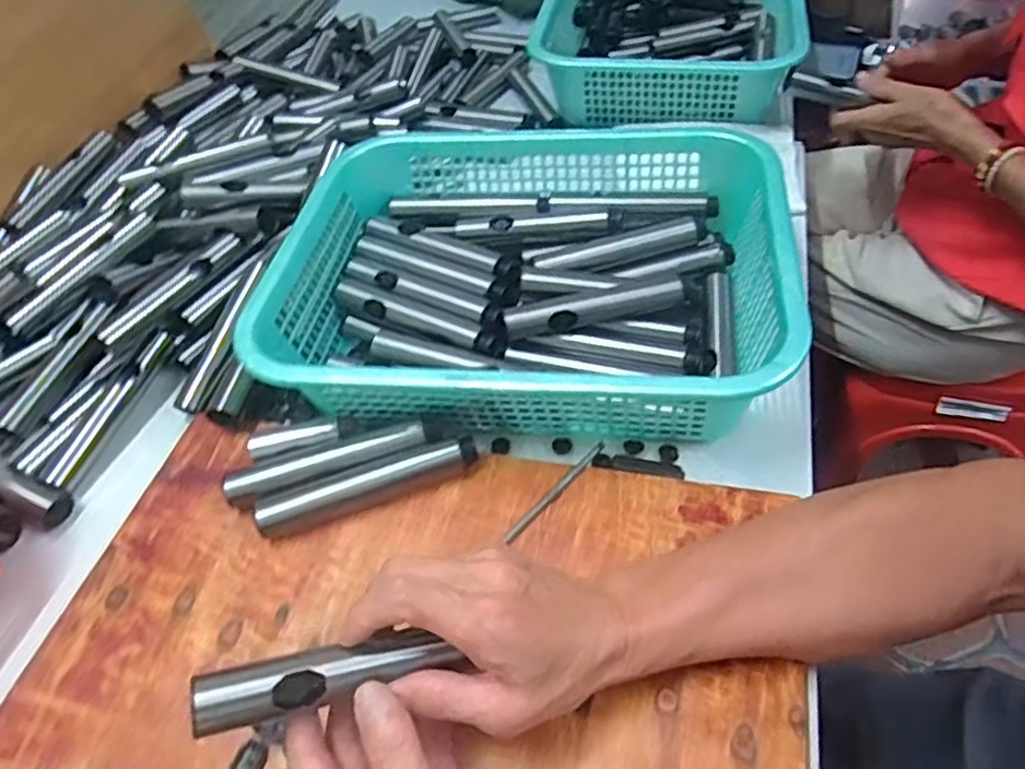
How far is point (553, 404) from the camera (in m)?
0.524
